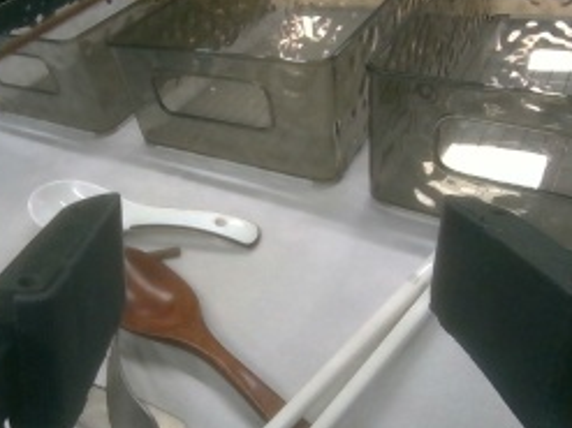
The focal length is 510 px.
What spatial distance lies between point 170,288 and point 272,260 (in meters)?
0.055

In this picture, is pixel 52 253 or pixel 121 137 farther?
pixel 121 137

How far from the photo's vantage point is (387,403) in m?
0.195

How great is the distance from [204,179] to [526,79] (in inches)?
8.83

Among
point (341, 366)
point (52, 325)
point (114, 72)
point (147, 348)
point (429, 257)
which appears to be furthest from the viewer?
point (114, 72)

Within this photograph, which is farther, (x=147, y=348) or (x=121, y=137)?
(x=121, y=137)

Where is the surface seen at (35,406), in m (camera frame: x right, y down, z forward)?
(-0.035, 0.027, 0.067)

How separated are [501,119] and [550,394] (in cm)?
15.3

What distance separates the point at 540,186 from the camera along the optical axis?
228 mm

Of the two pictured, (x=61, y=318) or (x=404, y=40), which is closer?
(x=61, y=318)

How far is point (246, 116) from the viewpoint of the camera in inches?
13.04

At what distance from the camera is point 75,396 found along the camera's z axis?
0.240 feet

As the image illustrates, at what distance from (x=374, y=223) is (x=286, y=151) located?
6.5 centimetres

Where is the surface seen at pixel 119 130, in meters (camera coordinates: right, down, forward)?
(-0.126, -0.063, 0.368)

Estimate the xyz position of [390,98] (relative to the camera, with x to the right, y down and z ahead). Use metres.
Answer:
(0.045, -0.051, 0.225)

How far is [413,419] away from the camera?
0.621 ft

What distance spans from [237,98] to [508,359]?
279 mm

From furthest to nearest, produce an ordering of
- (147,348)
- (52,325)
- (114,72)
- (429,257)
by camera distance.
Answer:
(114,72)
(429,257)
(147,348)
(52,325)

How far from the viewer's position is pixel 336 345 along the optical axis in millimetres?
215

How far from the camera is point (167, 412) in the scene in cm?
19.8

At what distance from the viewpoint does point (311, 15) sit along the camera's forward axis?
0.479 metres

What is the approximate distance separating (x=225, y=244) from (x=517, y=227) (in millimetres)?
191

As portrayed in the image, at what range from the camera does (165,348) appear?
0.725 ft
